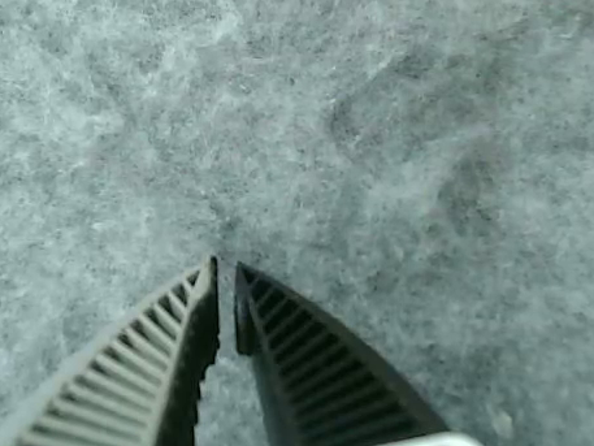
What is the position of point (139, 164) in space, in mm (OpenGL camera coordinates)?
(-40, 15, -147)

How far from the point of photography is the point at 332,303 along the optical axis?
141 mm

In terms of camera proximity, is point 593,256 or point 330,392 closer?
point 330,392

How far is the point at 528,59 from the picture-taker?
0.505 feet

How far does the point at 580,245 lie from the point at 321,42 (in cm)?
8.2

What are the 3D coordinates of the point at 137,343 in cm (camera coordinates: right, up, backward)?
(-2.8, -2.1, -10.4)

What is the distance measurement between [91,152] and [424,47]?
90 mm

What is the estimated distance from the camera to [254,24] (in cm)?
15.4

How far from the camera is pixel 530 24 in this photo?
6.14 inches

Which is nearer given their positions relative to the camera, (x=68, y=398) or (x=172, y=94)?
(x=68, y=398)

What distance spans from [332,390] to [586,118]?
103 millimetres

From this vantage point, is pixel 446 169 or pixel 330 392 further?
pixel 446 169

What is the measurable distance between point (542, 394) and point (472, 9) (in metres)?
0.098

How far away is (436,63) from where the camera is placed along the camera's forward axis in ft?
0.501

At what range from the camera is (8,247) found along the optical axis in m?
0.143

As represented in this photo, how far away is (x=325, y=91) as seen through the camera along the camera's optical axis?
15.1cm

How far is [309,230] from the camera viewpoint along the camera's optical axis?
144 millimetres

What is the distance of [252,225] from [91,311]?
4.4cm

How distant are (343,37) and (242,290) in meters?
0.074

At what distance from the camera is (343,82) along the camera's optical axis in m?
0.151

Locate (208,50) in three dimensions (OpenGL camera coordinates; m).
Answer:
(-0.023, 0.045, -0.152)
